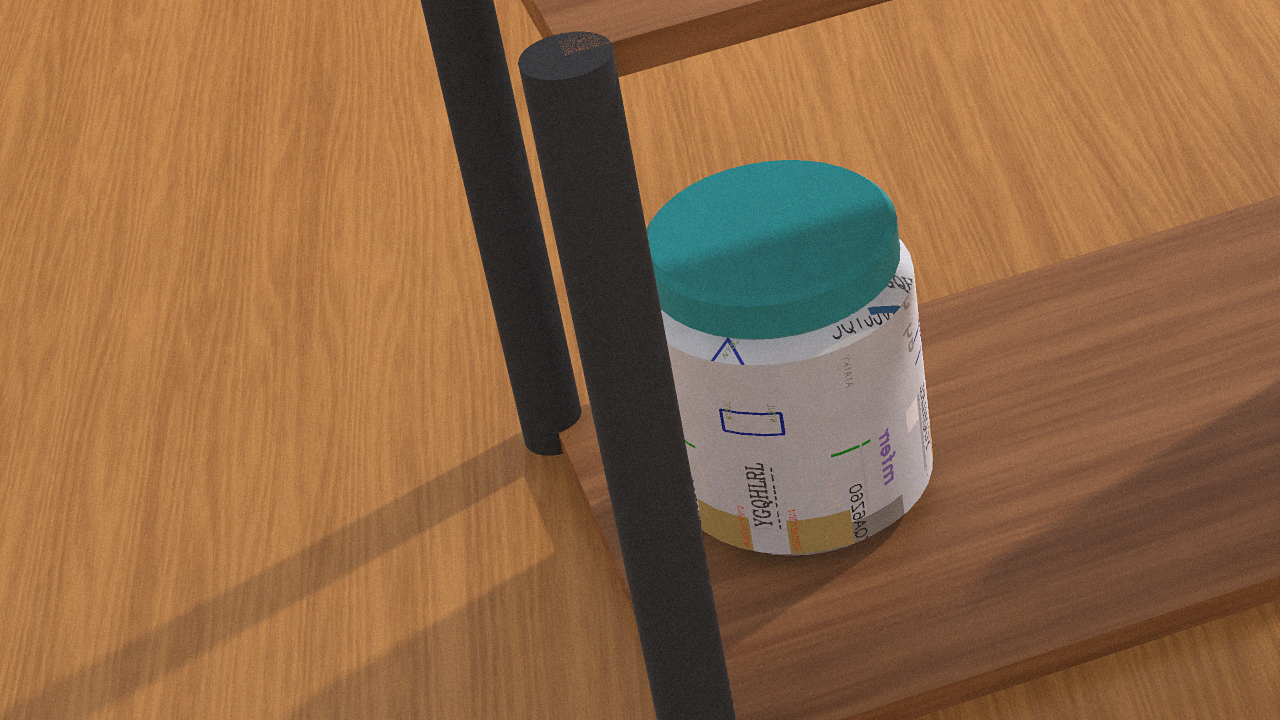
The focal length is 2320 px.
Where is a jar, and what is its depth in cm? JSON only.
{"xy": [793, 355], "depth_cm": 64.8}
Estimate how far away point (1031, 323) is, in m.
0.773
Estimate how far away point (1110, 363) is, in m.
0.749
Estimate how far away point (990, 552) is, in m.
0.686
